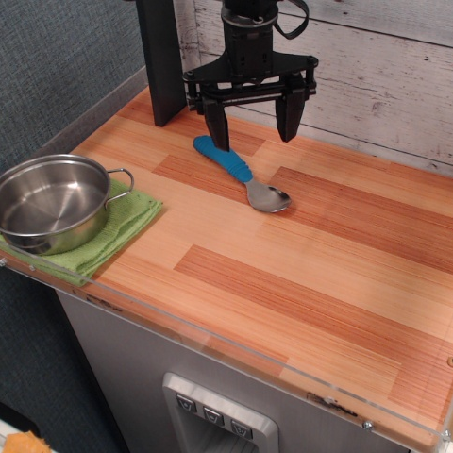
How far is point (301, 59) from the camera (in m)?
0.438
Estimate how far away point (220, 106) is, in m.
0.432
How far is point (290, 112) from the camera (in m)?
0.450
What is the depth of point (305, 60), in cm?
43.7
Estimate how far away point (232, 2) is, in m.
0.383
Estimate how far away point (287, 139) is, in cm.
47.2
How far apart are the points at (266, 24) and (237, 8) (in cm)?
2.2
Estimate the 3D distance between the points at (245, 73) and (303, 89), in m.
0.048
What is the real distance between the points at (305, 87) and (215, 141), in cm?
8.2
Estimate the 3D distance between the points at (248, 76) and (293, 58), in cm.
4.3
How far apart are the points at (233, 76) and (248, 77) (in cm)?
1.1
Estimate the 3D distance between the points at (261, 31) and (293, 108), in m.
0.075
